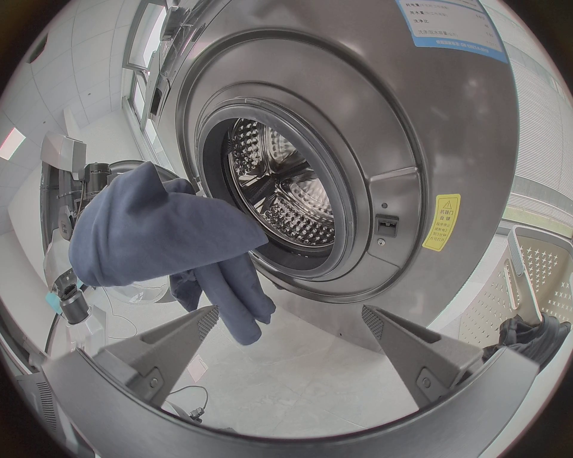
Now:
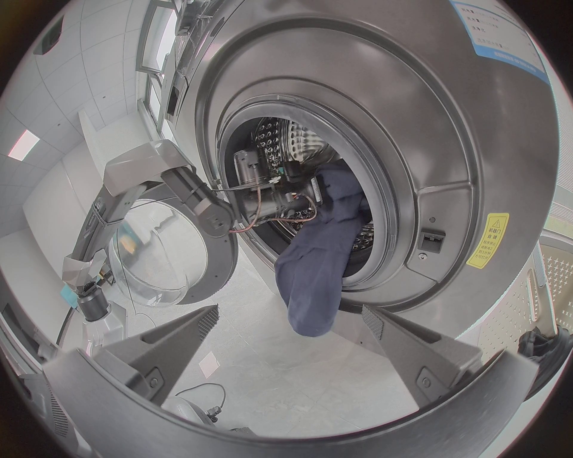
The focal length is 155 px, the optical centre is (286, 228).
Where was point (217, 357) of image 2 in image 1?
[202, 355]
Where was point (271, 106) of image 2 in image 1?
[240, 108]
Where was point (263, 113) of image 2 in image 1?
[234, 114]
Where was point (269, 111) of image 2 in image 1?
[239, 113]
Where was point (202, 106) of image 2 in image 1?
[183, 107]
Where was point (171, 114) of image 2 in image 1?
[154, 113]
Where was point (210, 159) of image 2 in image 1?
[189, 157]
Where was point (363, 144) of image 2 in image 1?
[317, 140]
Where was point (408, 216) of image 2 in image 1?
[362, 204]
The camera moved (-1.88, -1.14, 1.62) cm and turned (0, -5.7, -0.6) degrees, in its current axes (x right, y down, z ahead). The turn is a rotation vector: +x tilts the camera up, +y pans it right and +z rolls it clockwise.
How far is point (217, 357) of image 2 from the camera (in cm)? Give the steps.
Same point in image 1: (202, 355)
Lens distortion: too large to triangulate
Depth by eye ≈ 48.0 cm
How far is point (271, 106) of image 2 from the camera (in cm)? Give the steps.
Same point in image 1: (240, 108)
Lens distortion: too large to triangulate
Depth by eye ≈ 12.4 cm
